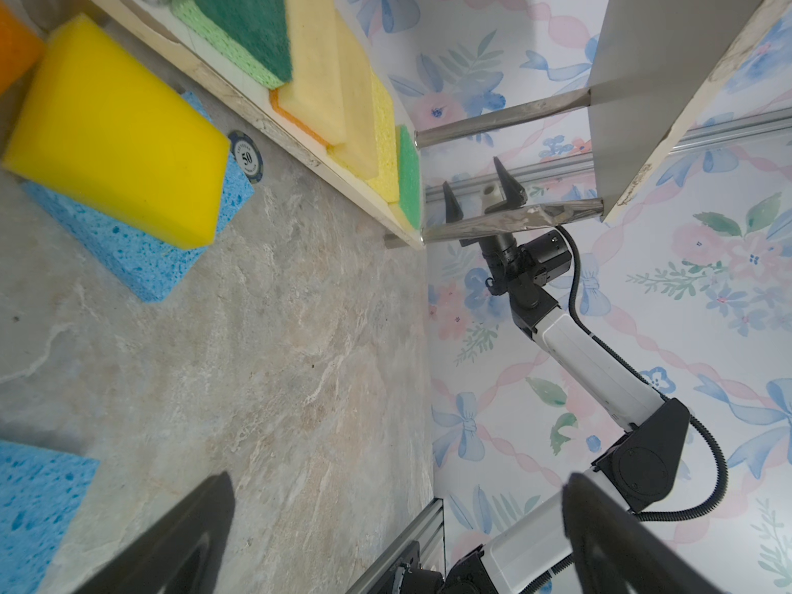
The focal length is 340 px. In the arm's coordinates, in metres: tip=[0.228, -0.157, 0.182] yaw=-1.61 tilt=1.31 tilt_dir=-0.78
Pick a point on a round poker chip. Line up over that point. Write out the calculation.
Round poker chip: at (246, 152)
Spot straight below the gripper: (45, 471)
Error right in the picture: about 0.084 m
Error up in the picture: about 0.222 m
Picture right, in the arm's axes = (cos(yaw), sin(yaw)) = (cos(-1.61), sin(-1.61)) = (-0.039, -0.999)
Picture up, in the arm's axes = (-sin(yaw), cos(yaw)) = (0.999, -0.039)
Move = error right * picture right + error up * picture up = 0.084 * (-0.039, -0.999) + 0.222 * (0.999, -0.039) = (0.219, -0.093) m
New position = tip + move = (0.228, -0.157) + (0.219, -0.093) = (0.447, -0.250) m
Distance to move = sqrt(0.219^2 + (-0.093)^2) = 0.238 m
Lined up before moving (within 0.02 m)? 0.238 >= 0.02, so no
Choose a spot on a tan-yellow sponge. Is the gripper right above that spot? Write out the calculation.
Tan-yellow sponge: at (382, 184)
Spot straight below the gripper: (45, 471)
Error right in the picture: about 0.221 m
Error up in the picture: about 0.266 m
Picture right, in the arm's axes = (cos(yaw), sin(yaw)) = (cos(-1.61), sin(-1.61)) = (-0.039, -0.999)
Picture up, in the arm's axes = (-sin(yaw), cos(yaw)) = (0.999, -0.039)
Move = error right * picture right + error up * picture up = 0.221 * (-0.039, -0.999) + 0.266 * (0.999, -0.039) = (0.257, -0.231) m
New position = tip + move = (0.228, -0.157) + (0.257, -0.231) = (0.485, -0.388) m
Distance to move = sqrt(0.257^2 + (-0.231)^2) = 0.346 m
Lined up (within 0.02 m)? 0.346 >= 0.02, so no
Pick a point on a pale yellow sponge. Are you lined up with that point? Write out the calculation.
Pale yellow sponge: at (355, 152)
Spot straight below the gripper: (45, 471)
Error right in the picture: about 0.138 m
Error up in the picture: about 0.242 m
Picture right, in the arm's axes = (cos(yaw), sin(yaw)) = (cos(-1.61), sin(-1.61)) = (-0.039, -0.999)
Picture up, in the arm's axes = (-sin(yaw), cos(yaw)) = (0.999, -0.039)
Move = error right * picture right + error up * picture up = 0.138 * (-0.039, -0.999) + 0.242 * (0.999, -0.039) = (0.236, -0.147) m
New position = tip + move = (0.228, -0.157) + (0.236, -0.147) = (0.464, -0.304) m
Distance to move = sqrt(0.236^2 + (-0.147)^2) = 0.278 m
Lined up (within 0.02 m)? 0.278 >= 0.02, so no
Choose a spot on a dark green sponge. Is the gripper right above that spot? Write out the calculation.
Dark green sponge: at (242, 5)
Spot straight below the gripper: (45, 471)
Error right in the picture: about 0.002 m
Error up in the picture: about 0.234 m
Picture right, in the arm's axes = (cos(yaw), sin(yaw)) = (cos(-1.61), sin(-1.61)) = (-0.039, -0.999)
Picture up, in the arm's axes = (-sin(yaw), cos(yaw)) = (0.999, -0.039)
Move = error right * picture right + error up * picture up = 0.002 * (-0.039, -0.999) + 0.234 * (0.999, -0.039) = (0.234, -0.011) m
New position = tip + move = (0.228, -0.157) + (0.234, -0.011) = (0.462, -0.168) m
Distance to move = sqrt(0.234^2 + (-0.011)^2) = 0.234 m
Lined up (within 0.02 m)? 0.234 >= 0.02, so no
